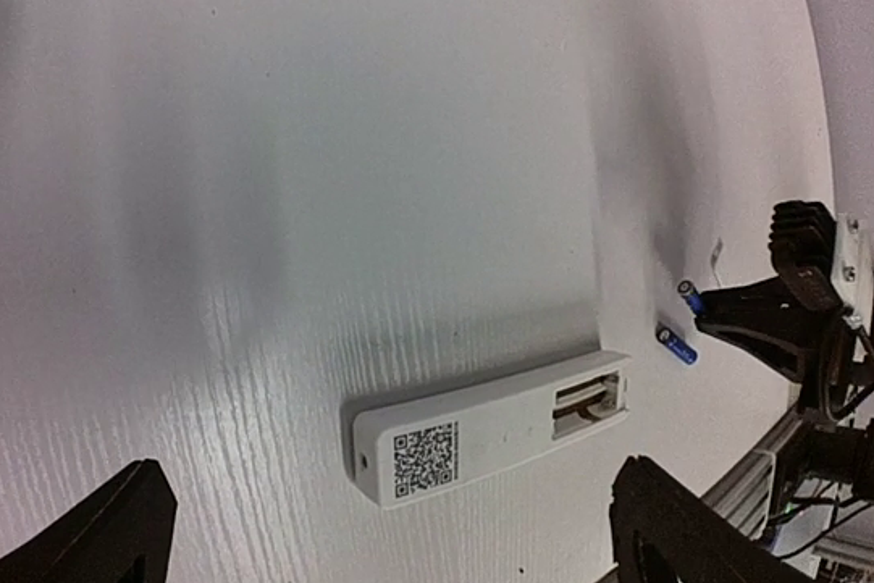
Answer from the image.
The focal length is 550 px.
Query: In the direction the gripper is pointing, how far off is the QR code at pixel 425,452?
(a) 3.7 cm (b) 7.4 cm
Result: b
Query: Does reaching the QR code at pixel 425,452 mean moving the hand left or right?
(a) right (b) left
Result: a
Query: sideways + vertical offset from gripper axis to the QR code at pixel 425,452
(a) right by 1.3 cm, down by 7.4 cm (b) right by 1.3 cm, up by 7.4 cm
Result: a
